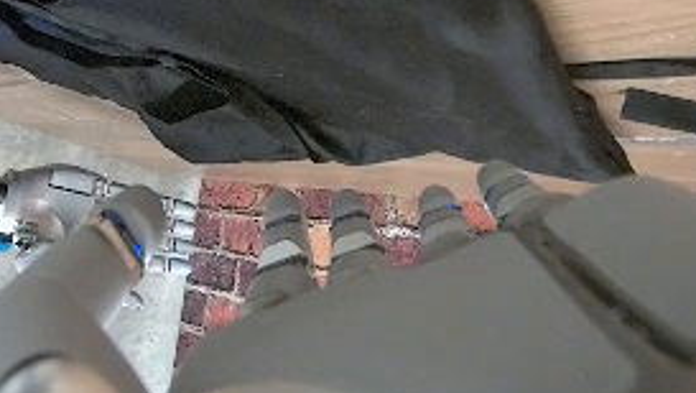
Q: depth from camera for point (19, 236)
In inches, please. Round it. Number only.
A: 21
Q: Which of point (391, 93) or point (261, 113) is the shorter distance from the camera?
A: point (391, 93)
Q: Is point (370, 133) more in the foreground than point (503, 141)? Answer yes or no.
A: No
